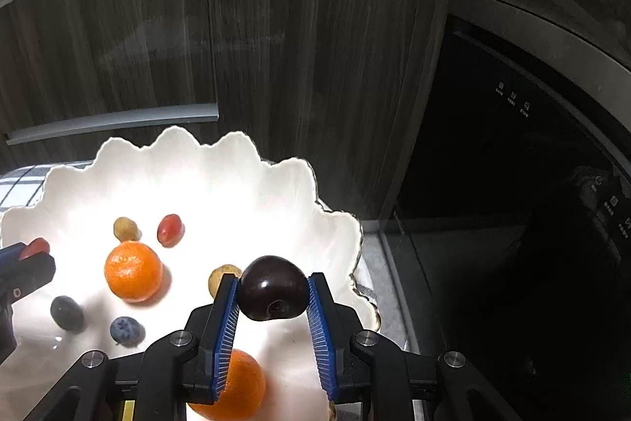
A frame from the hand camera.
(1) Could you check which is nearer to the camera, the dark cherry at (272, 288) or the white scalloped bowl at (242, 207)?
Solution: the dark cherry
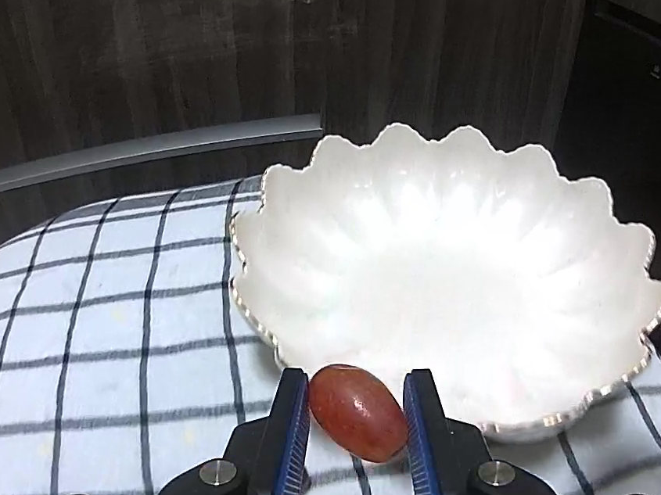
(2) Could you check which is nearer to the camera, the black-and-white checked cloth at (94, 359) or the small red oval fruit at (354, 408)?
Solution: the small red oval fruit
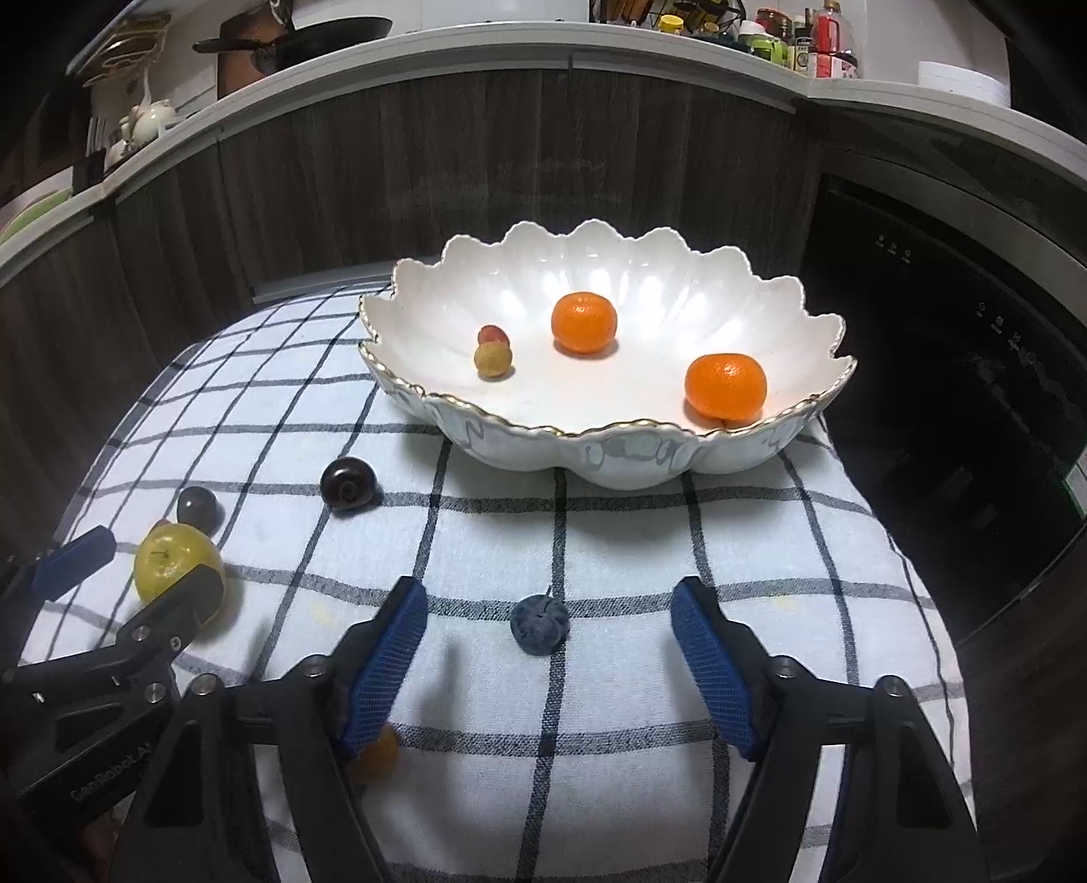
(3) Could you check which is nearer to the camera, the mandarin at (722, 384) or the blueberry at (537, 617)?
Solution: the blueberry
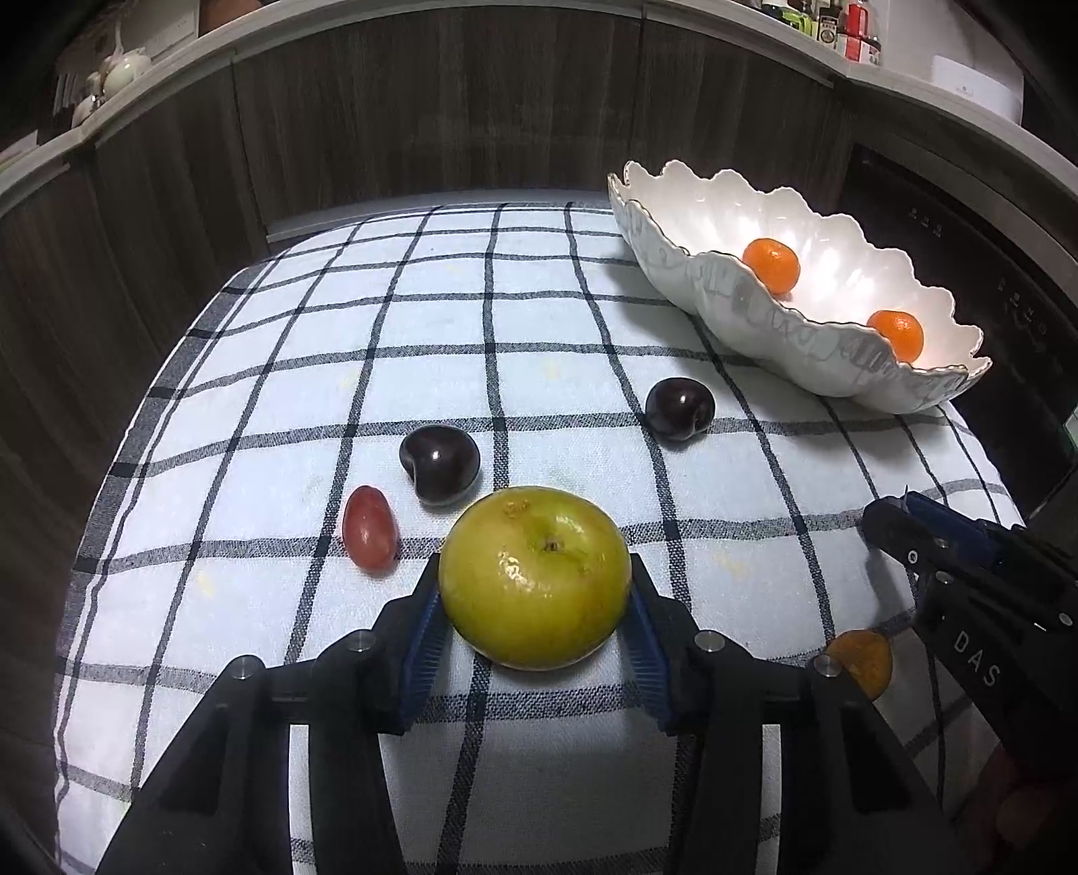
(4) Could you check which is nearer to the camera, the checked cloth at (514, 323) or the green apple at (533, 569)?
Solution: the green apple
